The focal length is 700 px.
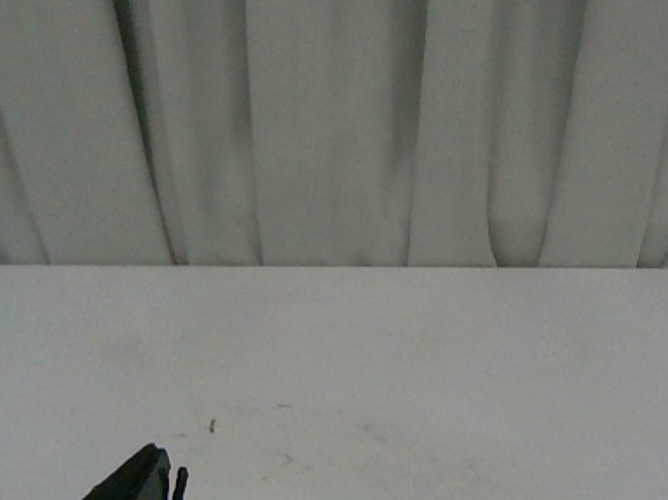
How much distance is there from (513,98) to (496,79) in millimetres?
25

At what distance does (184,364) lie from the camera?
55.1 centimetres

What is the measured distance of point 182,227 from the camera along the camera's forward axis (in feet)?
2.15

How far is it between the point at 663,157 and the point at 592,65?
11.7cm

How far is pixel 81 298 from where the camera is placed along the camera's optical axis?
644 mm

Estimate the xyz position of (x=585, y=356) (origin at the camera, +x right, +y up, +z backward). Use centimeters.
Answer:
(20.2, -8.6, -54.7)

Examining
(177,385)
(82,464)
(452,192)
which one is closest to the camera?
(82,464)

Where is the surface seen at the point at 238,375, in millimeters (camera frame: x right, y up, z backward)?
(-74, -98, -537)

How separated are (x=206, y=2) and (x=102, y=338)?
0.28 metres

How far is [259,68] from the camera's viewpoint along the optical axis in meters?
0.57

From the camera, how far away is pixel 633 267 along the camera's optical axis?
2.128 ft

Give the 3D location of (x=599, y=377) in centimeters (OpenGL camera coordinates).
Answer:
(20.4, -9.8, -52.1)

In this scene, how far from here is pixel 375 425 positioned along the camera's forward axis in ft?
1.58

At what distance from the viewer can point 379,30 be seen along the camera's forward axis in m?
0.55

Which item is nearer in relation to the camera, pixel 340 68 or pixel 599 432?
pixel 599 432

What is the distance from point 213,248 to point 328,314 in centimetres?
13.6

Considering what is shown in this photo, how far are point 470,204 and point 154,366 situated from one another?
0.30 metres

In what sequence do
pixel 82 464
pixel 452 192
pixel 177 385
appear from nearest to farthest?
pixel 82 464, pixel 177 385, pixel 452 192

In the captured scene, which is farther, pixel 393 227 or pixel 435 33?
pixel 393 227

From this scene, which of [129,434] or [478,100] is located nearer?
[129,434]

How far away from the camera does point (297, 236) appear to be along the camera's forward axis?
64.7cm

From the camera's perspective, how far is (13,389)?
532 mm

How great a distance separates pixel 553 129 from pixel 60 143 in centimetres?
42.2
